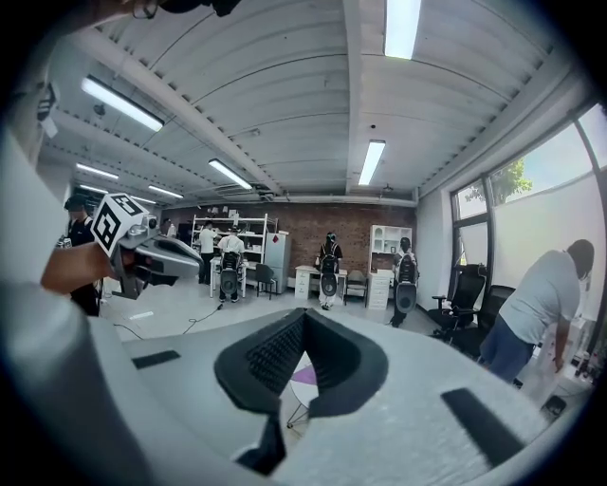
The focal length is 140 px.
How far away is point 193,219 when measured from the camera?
4.94 meters

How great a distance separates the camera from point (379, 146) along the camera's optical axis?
148.2cm

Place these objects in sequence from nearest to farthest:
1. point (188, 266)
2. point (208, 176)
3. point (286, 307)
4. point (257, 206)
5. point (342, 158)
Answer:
point (188, 266)
point (342, 158)
point (286, 307)
point (208, 176)
point (257, 206)

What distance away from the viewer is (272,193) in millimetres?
4079

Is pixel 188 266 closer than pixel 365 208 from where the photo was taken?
Yes

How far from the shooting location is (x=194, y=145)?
2035 mm

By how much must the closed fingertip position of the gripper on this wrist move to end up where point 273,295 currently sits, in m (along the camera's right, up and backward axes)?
(-0.780, -1.361, -3.361)

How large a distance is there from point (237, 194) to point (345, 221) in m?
3.36

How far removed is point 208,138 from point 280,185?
7.986 feet

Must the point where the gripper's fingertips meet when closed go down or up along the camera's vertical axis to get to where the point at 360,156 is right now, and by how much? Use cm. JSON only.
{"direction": "up", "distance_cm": 156.7}

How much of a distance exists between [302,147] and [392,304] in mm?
4060

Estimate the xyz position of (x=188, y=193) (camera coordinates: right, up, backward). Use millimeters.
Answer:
(-4538, 1835, -4541)

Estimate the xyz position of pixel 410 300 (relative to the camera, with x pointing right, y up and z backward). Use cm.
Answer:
(171.7, -98.1, -191.9)

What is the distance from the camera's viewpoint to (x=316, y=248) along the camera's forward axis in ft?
13.20

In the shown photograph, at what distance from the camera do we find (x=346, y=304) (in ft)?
10.47

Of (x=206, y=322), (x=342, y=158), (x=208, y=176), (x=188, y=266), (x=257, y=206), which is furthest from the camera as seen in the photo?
(x=257, y=206)

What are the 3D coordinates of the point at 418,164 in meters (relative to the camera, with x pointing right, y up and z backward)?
(2.151, 1.423, -2.090)

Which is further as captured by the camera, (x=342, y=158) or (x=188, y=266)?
(x=342, y=158)

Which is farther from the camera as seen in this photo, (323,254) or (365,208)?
(365,208)

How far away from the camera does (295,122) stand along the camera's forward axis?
1.68 m

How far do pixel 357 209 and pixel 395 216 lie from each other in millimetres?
1105

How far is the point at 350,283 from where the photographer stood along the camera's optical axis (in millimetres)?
3548

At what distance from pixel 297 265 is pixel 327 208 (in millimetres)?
1866

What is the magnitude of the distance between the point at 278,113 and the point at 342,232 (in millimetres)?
3093

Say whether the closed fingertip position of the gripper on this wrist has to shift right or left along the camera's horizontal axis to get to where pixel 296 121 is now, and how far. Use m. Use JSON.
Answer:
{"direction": "left", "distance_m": 0.106}

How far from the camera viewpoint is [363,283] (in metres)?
3.46

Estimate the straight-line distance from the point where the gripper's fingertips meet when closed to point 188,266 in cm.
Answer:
18.0
